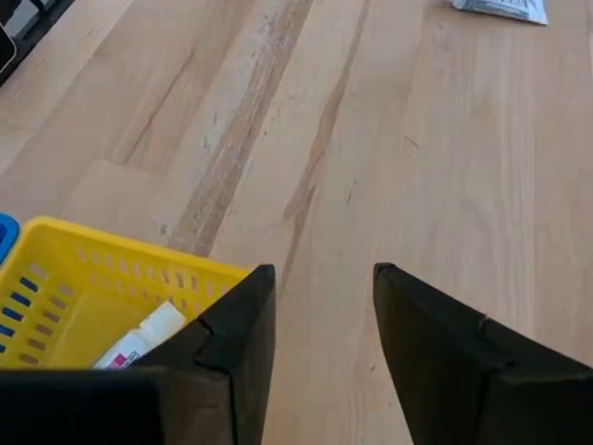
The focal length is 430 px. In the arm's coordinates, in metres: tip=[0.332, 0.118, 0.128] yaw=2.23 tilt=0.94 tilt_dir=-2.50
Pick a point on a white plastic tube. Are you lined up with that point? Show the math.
White plastic tube: at (512, 3)
Spot straight below the gripper: (295, 383)
Error right in the image ≈ 0.188 m
Error up in the image ≈ 0.302 m
Image right, in the arm's axes = (cos(yaw), sin(yaw)) = (cos(2.23), sin(2.23)) = (-0.612, 0.790)
Image up, in the arm's axes = (-sin(yaw), cos(yaw)) = (-0.790, -0.612)
Move = error right × image right + error up × image up = 0.188 × (-0.612, 0.790) + 0.302 × (-0.790, -0.612) = (-0.354, -0.036) m
Target = tip + move = (0.332, 0.118) + (-0.354, -0.036) = (-0.022, 0.082) m
Length of the move = √((-0.354)² + (-0.036)²) = 0.356 m
Lined up (within 0.02 m)? 0.356 ≥ 0.02, so no
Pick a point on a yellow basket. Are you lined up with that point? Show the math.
Yellow basket: at (83, 280)
Spot straight below the gripper: (295, 383)
Error right in the image ≈ -0.109 m
Error up in the image ≈ 0.044 m
Image right, in the arm's axes = (cos(yaw), sin(yaw)) = (cos(2.23), sin(2.23)) = (-0.612, 0.790)
Image up, in the arm's axes = (-sin(yaw), cos(yaw)) = (-0.790, -0.612)
Move = error right × image right + error up × image up = -0.109 × (-0.612, 0.790) + 0.044 × (-0.790, -0.612) = (0.032, -0.113) m
Target = tip + move = (0.332, 0.118) + (0.032, -0.113) = (0.364, 0.005) m
Length of the move = √(0.032² + (-0.113)²) = 0.117 m
Lined up (within 0.02 m)? 0.117 ≥ 0.02, so no
